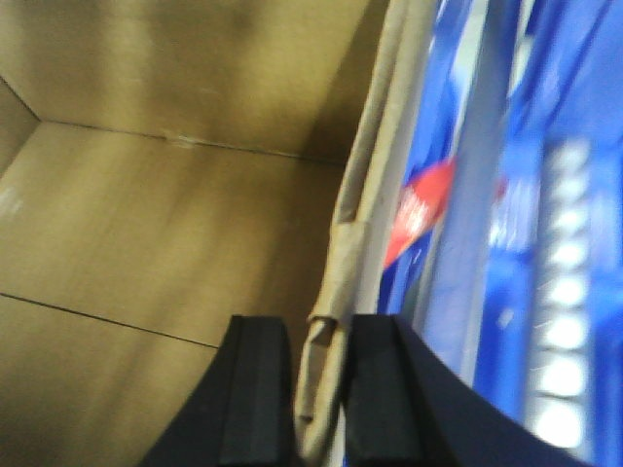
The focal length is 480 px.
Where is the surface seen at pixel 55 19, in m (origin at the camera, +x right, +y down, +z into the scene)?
(-0.159, -0.124, 0.305)

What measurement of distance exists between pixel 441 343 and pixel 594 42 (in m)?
0.27

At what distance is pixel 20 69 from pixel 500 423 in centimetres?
39.8

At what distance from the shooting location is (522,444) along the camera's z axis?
68mm

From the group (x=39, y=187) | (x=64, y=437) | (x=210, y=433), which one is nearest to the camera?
(x=210, y=433)

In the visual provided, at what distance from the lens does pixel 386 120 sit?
0.13 m

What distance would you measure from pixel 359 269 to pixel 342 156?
25.4cm

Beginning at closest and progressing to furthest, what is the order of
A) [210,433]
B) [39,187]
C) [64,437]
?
[210,433] < [64,437] < [39,187]

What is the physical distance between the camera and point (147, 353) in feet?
1.01

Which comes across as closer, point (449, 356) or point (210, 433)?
point (210, 433)

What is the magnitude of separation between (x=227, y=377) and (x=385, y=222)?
64mm

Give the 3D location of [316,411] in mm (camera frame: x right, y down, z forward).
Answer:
(1, 40, 102)

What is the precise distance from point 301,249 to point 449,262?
0.11 meters

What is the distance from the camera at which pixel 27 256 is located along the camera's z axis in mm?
353

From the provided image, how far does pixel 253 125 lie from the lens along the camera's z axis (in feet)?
1.15

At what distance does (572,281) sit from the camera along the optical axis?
0.39 meters

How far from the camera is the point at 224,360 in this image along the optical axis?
0.318 feet

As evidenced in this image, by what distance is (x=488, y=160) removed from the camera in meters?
0.40

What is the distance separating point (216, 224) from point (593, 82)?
0.34 m

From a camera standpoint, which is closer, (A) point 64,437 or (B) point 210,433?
(B) point 210,433

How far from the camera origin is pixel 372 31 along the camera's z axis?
0.26 meters

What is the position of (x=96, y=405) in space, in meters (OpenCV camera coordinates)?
(-0.130, 0.113, 0.297)
